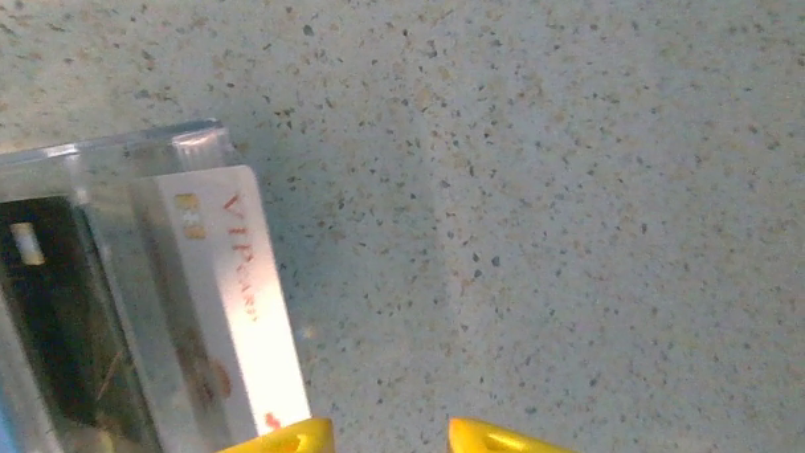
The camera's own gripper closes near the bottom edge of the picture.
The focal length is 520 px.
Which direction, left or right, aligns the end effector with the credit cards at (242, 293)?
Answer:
left
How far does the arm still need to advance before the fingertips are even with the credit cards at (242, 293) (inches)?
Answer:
1.5 in
